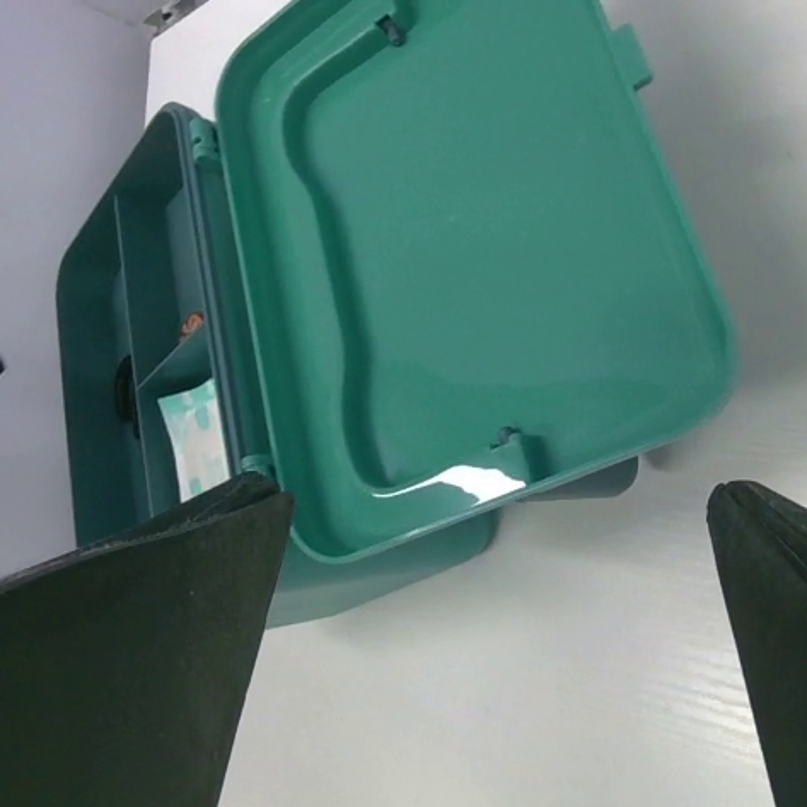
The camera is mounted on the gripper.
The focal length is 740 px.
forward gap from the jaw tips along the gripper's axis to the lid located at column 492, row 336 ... 0.094 metres.
